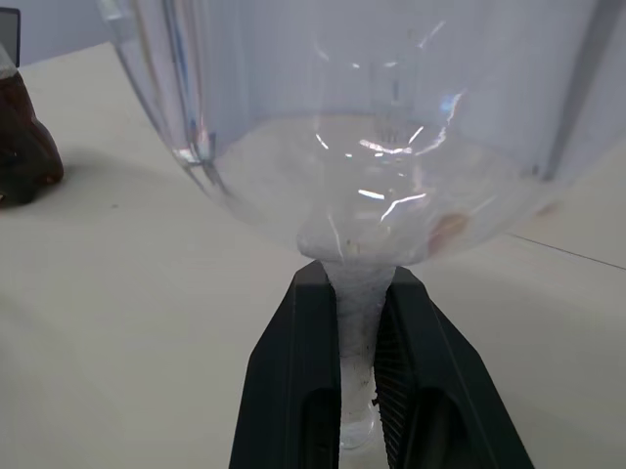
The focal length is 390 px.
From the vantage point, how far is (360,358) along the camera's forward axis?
0.259ft

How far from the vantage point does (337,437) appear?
6.4cm

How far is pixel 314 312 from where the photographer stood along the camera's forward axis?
0.068 metres

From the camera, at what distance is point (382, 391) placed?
7.5cm

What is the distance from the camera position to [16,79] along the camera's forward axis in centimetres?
24.1

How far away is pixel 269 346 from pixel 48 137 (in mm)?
277

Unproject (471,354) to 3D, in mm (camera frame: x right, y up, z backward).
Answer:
(28, -21, -66)

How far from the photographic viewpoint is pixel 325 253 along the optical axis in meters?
0.075

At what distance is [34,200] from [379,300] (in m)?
0.289

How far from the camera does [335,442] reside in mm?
62

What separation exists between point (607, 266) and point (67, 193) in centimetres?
32.8

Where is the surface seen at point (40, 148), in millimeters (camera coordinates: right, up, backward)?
(-180, 58, -257)

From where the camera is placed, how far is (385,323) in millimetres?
73

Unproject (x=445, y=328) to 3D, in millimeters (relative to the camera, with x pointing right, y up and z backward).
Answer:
(24, -17, -68)

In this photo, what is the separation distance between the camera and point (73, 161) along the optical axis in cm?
30.8
